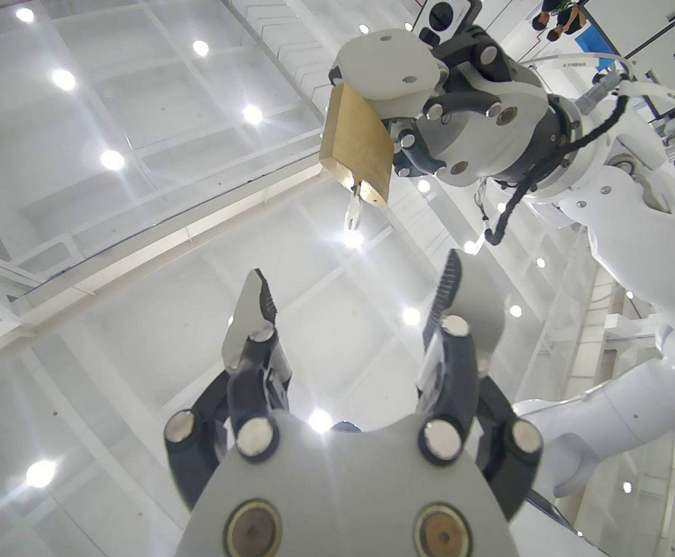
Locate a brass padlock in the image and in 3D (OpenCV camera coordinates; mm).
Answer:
(357,153), at (11, -53, 124)

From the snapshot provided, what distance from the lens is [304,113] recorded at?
514.3 cm

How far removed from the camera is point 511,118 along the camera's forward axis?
142 millimetres

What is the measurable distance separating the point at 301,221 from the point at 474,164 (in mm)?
4449

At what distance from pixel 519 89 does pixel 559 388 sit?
18.605 feet

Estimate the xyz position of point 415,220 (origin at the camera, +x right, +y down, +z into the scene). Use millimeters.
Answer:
(1566, -812, 5001)

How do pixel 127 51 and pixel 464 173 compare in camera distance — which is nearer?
pixel 464 173

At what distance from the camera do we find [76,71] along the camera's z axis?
149.15 inches

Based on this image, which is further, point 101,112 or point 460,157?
point 101,112

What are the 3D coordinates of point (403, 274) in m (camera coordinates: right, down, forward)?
(1.296, 0.245, 4.850)

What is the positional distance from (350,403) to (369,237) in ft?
9.591

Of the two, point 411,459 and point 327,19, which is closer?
point 411,459

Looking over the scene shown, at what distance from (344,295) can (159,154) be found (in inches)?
153.45

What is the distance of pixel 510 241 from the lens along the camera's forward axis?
450.3cm

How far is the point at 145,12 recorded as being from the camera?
439.1 centimetres

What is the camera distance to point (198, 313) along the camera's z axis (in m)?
3.742

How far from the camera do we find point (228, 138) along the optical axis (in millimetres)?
4482

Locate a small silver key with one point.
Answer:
[353, 211]

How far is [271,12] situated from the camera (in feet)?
16.791
